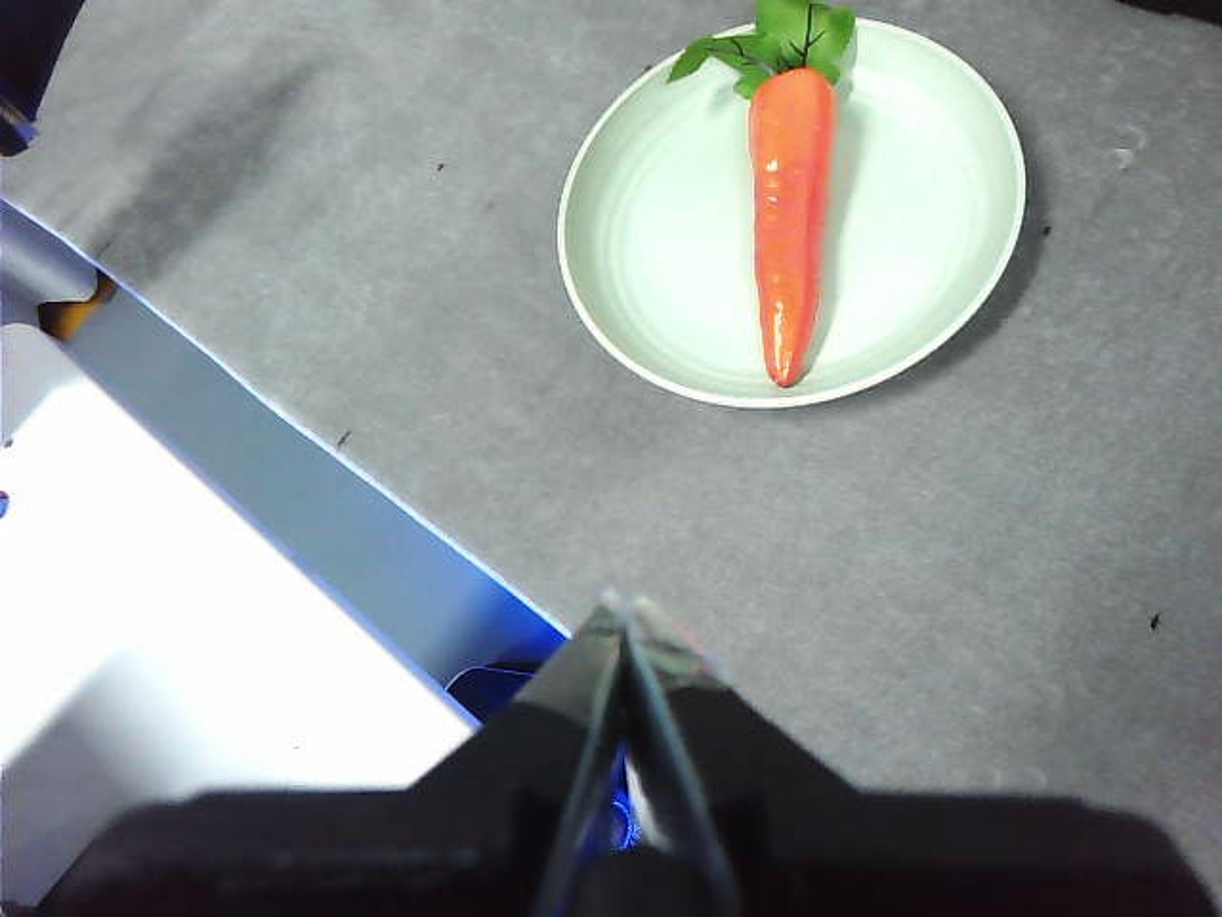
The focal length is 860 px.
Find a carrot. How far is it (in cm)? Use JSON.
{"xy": [789, 211], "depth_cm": 36.2}
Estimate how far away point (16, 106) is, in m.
0.379
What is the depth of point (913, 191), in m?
0.383
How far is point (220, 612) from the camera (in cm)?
39.7
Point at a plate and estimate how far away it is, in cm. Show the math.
Pixel: (917, 211)
Edge pixels: (558, 262), (1026, 178)
Size in the image = √((1026 - 558)² + (262 - 178)²) = 475 px
Real size ≈ 19.7 cm
Distance = focal length · real size / size in the image = 860 · 19.7 / 475 = 35.7 cm
